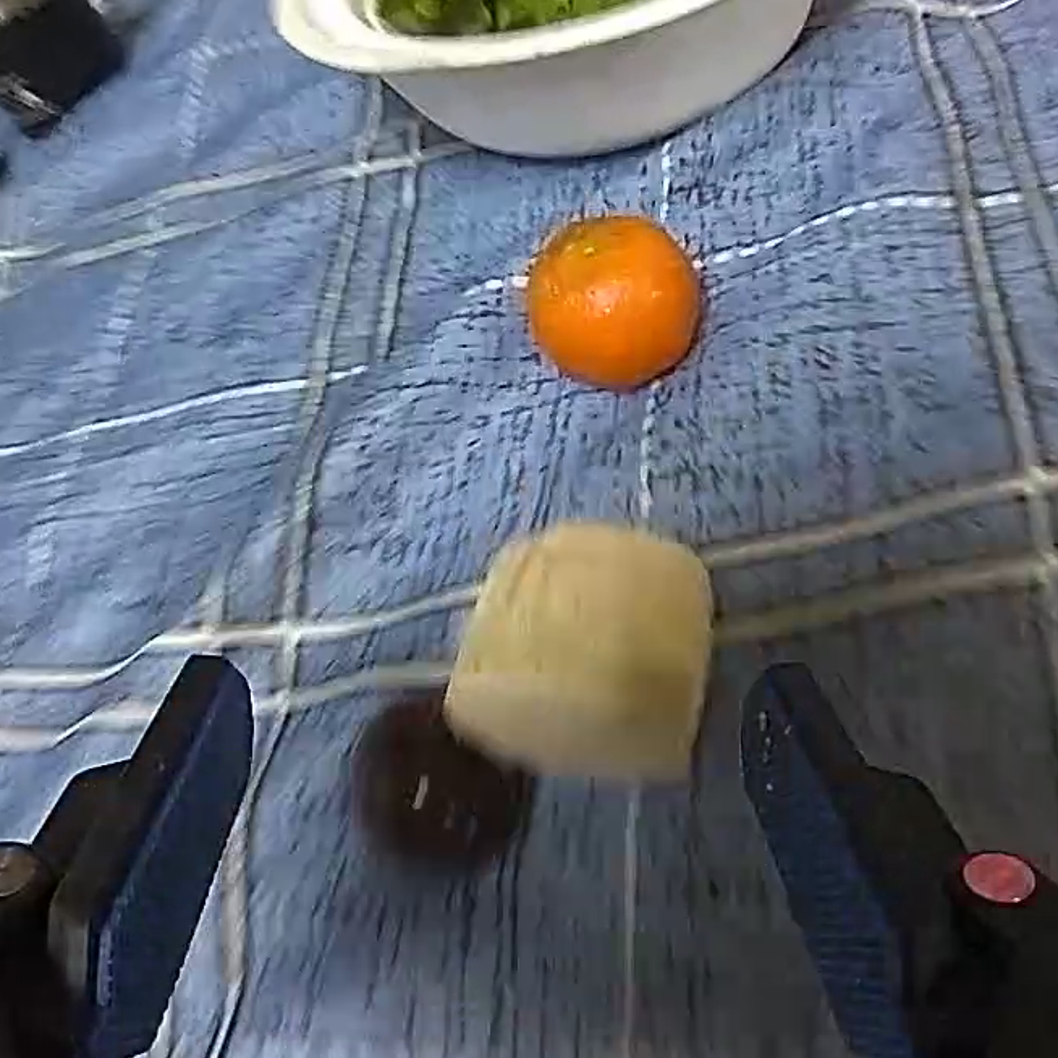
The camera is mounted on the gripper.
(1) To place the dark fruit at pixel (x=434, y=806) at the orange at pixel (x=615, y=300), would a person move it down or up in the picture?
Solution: Up
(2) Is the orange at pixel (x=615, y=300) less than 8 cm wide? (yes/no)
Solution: Yes
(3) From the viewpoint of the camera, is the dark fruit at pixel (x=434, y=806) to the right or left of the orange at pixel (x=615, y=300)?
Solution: Left
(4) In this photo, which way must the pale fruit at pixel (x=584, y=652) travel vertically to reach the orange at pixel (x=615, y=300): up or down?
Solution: Up
